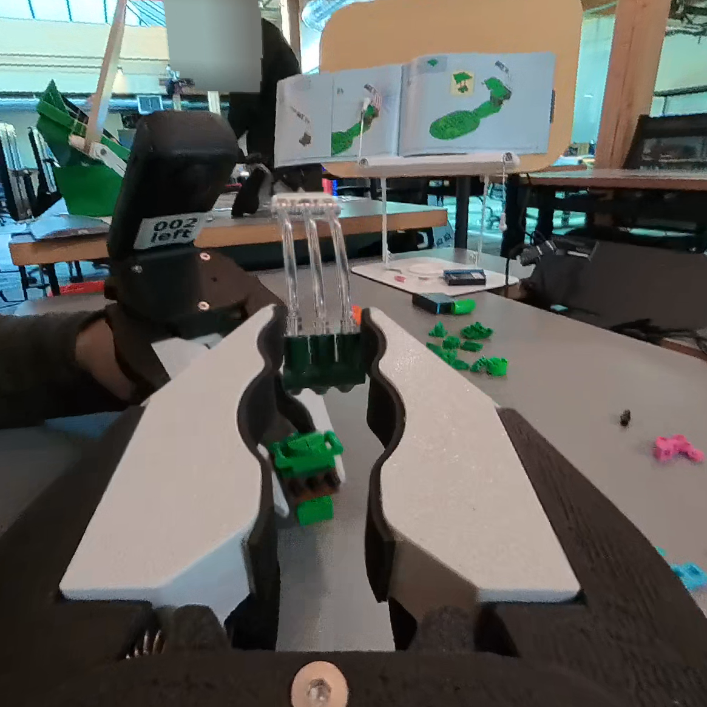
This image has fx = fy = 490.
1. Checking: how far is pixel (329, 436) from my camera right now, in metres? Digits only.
0.216
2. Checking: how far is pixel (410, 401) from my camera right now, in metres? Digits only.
0.098
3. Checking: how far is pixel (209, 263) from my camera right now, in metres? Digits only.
0.278
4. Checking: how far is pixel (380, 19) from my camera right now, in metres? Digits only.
0.678
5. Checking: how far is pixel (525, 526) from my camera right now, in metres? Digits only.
0.073
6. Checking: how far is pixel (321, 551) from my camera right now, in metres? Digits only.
0.231
